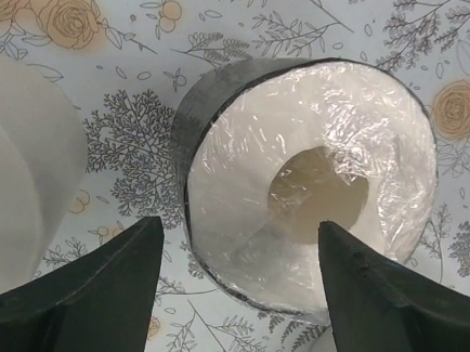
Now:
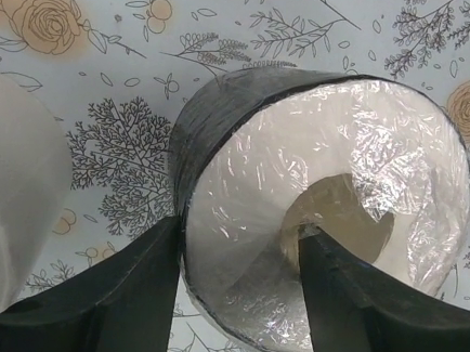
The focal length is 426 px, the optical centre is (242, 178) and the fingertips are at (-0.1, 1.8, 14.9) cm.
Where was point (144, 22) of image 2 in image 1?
[156, 21]
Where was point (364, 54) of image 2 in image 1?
[356, 55]
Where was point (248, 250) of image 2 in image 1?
[244, 219]
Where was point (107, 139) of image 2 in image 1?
[120, 127]
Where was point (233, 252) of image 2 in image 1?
[230, 221]
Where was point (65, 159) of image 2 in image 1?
[81, 144]
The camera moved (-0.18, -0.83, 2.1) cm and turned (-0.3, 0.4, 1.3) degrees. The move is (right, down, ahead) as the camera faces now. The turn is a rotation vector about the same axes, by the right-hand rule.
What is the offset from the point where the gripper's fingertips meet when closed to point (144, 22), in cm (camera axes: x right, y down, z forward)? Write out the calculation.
Match in image 1: (156, 21)
Lens distortion: small
Corrected for the turn = (156, 21) rotated by (0.3, -0.4, -1.3) degrees = (149, 20)
Parallax in x = 149 - 144 = 5 px, too small to triangulate
Depth by eye ≈ 20.2 cm
Right of the camera = (x - centre x) × depth / focal length = (144 - 242) × 20.2 / 426 = -4.6 cm
Down from the camera = (y - centre y) × depth / focal length = (22 - 178) × 20.2 / 426 = -7.4 cm
From the fingertips = (right, down, depth) - fingertips = (-4.6, -7.4, 20.2) - (-0.1, 1.8, 14.9) = (-4.5, -9.2, 5.3) cm
Between the fingers? no
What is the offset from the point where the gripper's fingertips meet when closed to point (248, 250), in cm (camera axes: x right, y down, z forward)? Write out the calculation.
Match in image 1: (244, 219)
Lens distortion: small
Corrected for the turn = (244, 219) rotated by (0.3, -0.4, -1.3) degrees = (242, 217)
Parallax in y = 217 - 250 = -33 px
Pixels from centre = 217 - 178 = 39 px
Depth = (focal length × move down - pixels from centre × move ahead) / parallax = (426 × (-0.83) - 39 × 2.1) / (-33) = (-353.58 - 81.9) / (-33) = -435.48 / (-33) = 13.2 cm
Right of the camera = (x - centre x) × depth / focal length = (248 - 242) × 13.2 / 426 = 0.2 cm
Down from the camera = (y - centre y) × depth / focal length = (250 - 178) × 13.2 / 426 = 2.2 cm
From the fingertips = (right, down, depth) - fingertips = (0.2, 2.2, 13.2) - (-0.1, 1.8, 14.9) = (0.3, 0.4, -1.7) cm
Between the fingers? maybe
